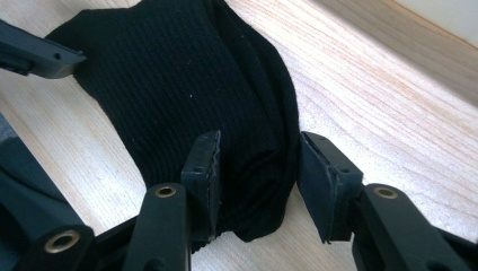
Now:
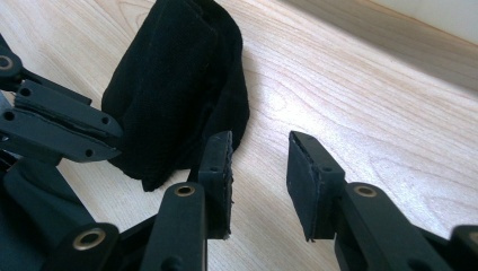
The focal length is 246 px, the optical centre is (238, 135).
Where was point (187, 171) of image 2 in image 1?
hidden
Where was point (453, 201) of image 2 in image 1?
out of view
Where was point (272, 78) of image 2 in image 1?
[300, 92]
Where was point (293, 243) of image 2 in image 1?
out of view
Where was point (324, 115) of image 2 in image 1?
[357, 140]
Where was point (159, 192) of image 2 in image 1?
hidden
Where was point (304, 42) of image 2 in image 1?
[339, 54]
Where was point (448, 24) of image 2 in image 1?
out of view
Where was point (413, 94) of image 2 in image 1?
[455, 125]
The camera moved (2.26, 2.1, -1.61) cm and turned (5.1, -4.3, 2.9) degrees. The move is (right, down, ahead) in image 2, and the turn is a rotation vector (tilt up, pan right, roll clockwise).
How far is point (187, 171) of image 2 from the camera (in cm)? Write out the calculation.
In image 1: hidden, so can't triangulate
Depth by eye ≈ 14.7 cm
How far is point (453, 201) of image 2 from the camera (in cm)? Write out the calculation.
In image 1: out of view, so can't triangulate
Depth by eye ≈ 11.0 cm
